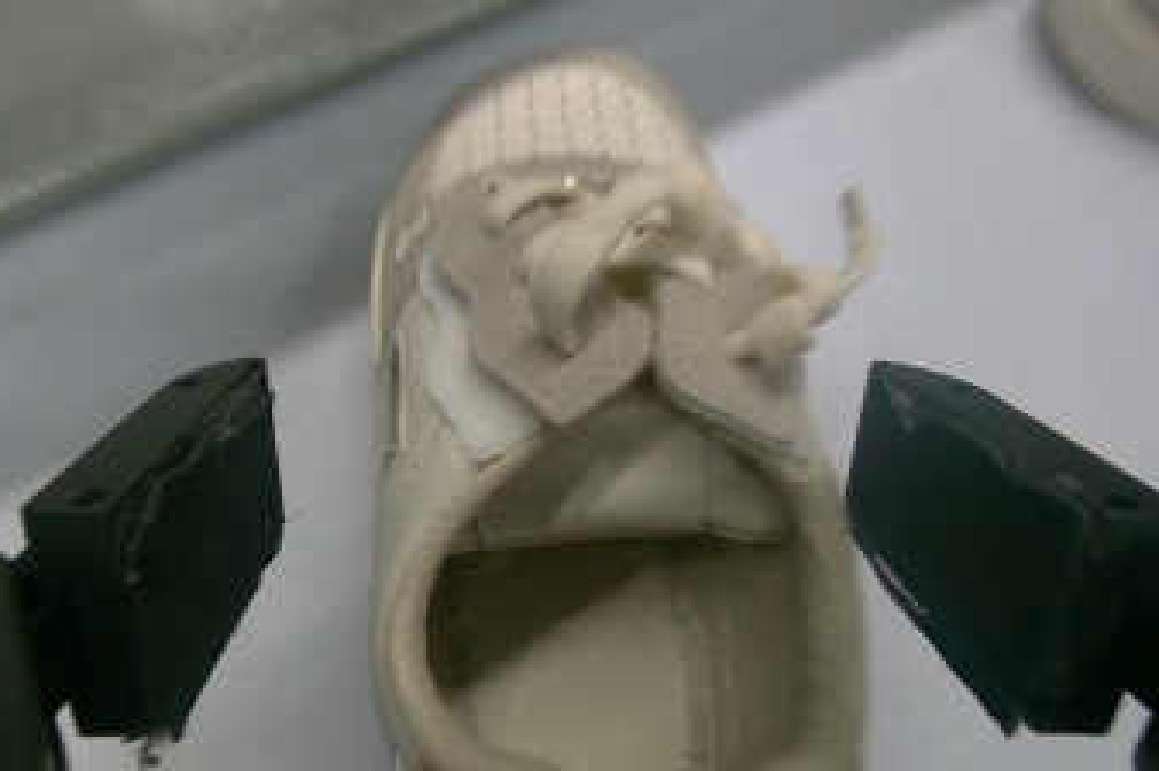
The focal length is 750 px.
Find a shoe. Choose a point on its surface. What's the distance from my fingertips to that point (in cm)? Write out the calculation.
Where the fingertips would meet: pixel (552, 381), depth ≈ 10.8 cm
Shoe: pixel (617, 641), depth ≈ 14.3 cm
Ahead = object depth − fingertip depth = 14.3 − 10.8 = 3.5 cm
Right of the fingertips ≈ 1.4 cm
Down from the fingertips ≈ 4.8 cm
Total distance = √(ahead² + right² + down²) = √(3.5² + 1.4² + 4.8²) = 6.1 cm
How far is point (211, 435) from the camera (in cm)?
8.4
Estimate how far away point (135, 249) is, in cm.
16.9
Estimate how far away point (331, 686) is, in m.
0.138
